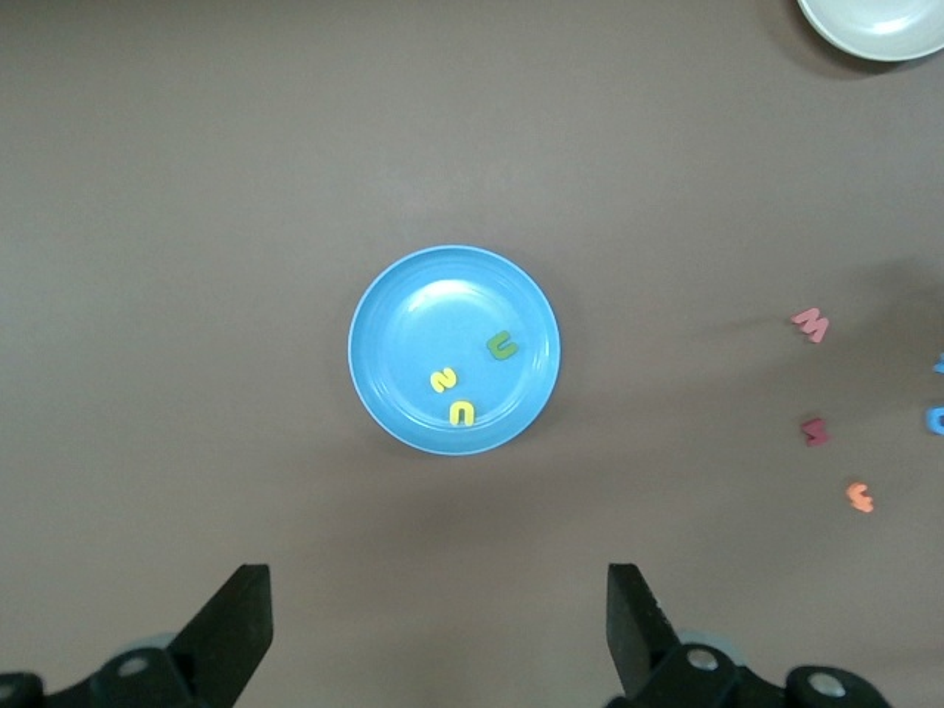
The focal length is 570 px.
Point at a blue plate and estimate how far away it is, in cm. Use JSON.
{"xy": [453, 342], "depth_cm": 55.3}
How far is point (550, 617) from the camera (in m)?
0.59
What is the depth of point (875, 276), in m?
0.56
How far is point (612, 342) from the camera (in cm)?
56.2
